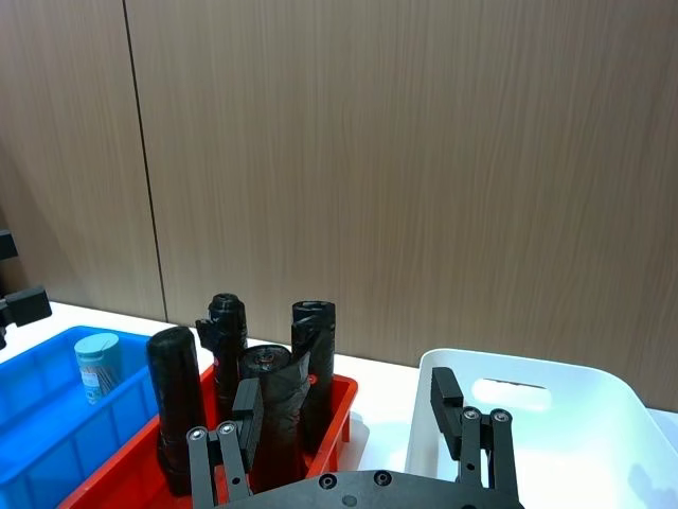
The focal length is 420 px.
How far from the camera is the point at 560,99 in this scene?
0.47 meters

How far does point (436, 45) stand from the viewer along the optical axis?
49.3 cm

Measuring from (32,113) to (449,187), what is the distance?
2.319 feet

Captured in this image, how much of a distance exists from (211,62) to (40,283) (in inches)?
23.04

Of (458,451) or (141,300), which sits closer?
(458,451)

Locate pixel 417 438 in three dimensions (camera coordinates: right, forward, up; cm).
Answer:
(7.4, 38.2, -16.9)

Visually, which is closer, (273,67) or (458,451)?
(458,451)

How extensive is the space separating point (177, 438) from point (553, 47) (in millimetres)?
560

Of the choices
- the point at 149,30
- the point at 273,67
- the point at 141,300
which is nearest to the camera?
the point at 273,67

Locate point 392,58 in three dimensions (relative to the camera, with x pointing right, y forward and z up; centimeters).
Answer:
(6.9, 51.3, 24.3)

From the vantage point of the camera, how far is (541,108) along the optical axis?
478 millimetres

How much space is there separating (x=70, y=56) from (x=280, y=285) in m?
0.49

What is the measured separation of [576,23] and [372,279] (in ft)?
1.27

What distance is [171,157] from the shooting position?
2.151 ft

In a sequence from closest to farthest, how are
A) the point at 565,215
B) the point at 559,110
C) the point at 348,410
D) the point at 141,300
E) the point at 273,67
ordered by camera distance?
the point at 348,410 < the point at 559,110 < the point at 565,215 < the point at 273,67 < the point at 141,300

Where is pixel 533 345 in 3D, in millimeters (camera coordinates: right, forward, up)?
(267, 564, -122)

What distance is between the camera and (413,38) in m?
0.50

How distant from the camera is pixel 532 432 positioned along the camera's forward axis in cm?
44.7

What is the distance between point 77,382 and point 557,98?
2.338 ft

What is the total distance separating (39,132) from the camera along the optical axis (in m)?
0.72

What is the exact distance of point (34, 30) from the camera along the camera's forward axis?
657mm

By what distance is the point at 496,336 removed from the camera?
576 millimetres

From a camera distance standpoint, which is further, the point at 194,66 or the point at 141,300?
the point at 141,300
